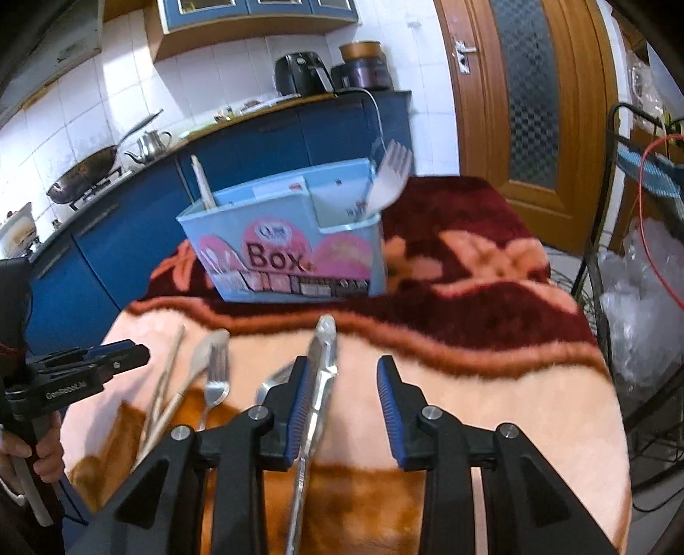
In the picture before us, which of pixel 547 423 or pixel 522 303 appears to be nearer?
pixel 547 423

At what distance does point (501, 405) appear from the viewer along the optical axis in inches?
5.07

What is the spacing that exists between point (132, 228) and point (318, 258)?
68.5cm

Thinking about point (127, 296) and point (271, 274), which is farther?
point (127, 296)

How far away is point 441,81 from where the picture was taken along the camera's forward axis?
1.024m

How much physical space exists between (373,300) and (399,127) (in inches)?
53.56

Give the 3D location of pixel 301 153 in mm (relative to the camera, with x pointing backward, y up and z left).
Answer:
(-912, 468, 150)

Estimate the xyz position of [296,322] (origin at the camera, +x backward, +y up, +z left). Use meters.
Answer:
(-0.226, -0.039, 0.040)

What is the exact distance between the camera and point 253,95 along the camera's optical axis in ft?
3.587

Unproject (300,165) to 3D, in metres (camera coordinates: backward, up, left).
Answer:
(-0.927, 0.425, 0.157)

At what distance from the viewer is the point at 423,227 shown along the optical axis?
30.7 centimetres

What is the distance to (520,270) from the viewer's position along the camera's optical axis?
0.227m

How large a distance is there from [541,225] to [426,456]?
56.77 inches

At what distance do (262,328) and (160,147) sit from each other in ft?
3.614

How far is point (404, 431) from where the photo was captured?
7.0cm

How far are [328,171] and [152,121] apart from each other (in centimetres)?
118.7

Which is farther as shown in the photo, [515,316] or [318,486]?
[515,316]

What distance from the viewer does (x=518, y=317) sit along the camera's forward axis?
0.575 ft

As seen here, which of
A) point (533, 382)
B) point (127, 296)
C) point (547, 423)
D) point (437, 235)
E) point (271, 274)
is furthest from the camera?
point (127, 296)

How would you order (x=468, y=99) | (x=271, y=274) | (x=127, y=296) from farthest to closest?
(x=468, y=99) → (x=127, y=296) → (x=271, y=274)

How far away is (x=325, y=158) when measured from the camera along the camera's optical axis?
3.274 feet

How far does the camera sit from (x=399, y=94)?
1.157m

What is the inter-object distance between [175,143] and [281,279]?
46.28 inches
